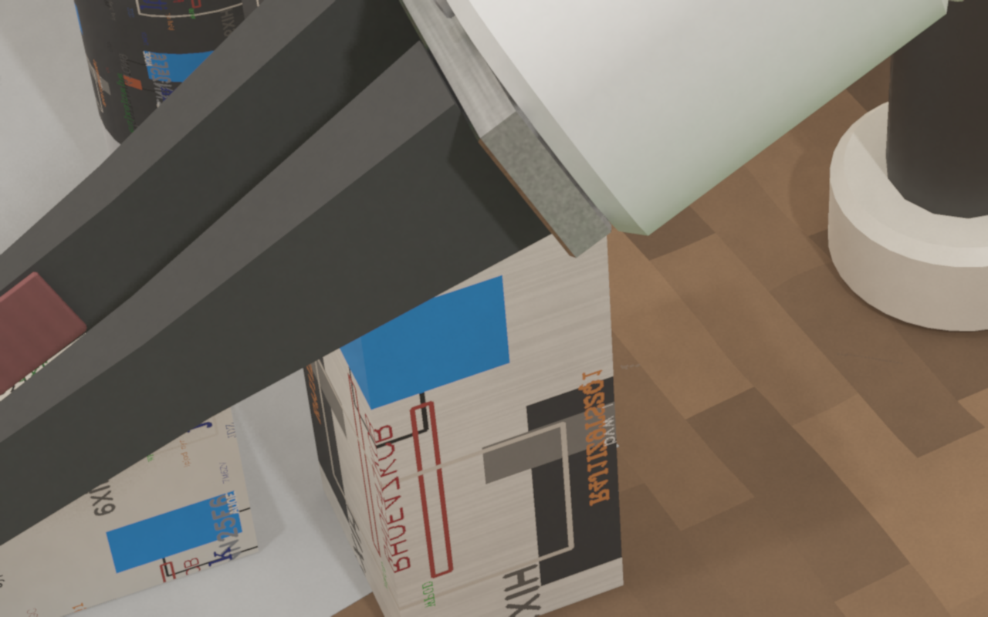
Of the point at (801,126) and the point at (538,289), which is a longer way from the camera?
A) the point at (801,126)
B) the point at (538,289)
A
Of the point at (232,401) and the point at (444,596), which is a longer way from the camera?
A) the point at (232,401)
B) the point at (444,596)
B
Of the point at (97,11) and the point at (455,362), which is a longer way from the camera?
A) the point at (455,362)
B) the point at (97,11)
B
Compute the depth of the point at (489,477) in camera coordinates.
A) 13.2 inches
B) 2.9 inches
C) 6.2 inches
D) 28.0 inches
D
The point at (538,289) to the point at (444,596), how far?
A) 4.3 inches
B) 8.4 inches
A
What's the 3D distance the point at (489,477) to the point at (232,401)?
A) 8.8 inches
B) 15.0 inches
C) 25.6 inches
B
